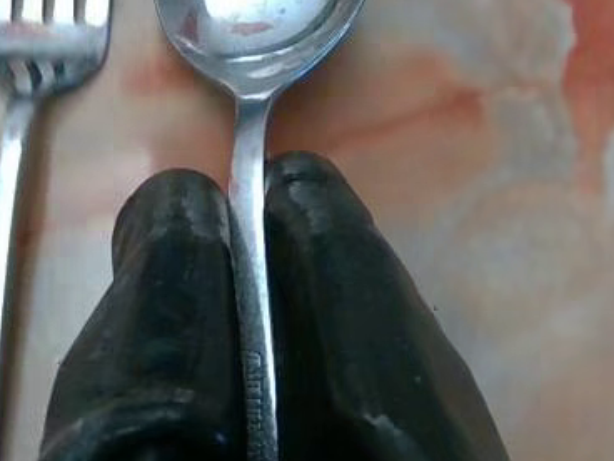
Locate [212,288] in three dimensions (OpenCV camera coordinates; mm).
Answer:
(-11, 7, 80)

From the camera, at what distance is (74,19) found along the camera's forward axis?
12.5cm

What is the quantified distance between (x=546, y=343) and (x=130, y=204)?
2.70 inches

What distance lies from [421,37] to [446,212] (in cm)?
4.0

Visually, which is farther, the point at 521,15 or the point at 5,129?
the point at 521,15

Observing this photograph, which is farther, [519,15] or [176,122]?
[519,15]

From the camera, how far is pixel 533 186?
0.126 m

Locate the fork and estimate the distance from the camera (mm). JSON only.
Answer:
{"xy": [2, 266], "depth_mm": 97}

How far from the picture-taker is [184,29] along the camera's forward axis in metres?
0.130

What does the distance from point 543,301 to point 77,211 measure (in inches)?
3.00

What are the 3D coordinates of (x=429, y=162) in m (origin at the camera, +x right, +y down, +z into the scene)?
(0.021, -0.012, 0.125)

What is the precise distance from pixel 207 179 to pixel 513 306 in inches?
2.08

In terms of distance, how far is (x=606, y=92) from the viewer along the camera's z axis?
0.143m

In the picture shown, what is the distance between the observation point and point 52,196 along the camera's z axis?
106 millimetres

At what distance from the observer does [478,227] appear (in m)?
0.119

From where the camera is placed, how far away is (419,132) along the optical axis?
0.128 m

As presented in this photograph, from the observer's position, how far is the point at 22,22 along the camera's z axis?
4.88 inches

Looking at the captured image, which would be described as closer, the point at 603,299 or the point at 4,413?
the point at 4,413
